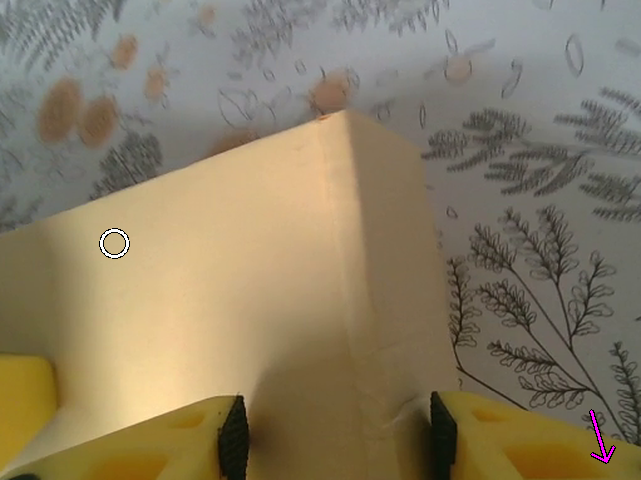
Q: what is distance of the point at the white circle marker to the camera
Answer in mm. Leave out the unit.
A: 120
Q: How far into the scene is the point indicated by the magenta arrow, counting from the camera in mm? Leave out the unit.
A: 64
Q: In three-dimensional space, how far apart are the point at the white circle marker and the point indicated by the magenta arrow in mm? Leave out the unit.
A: 108
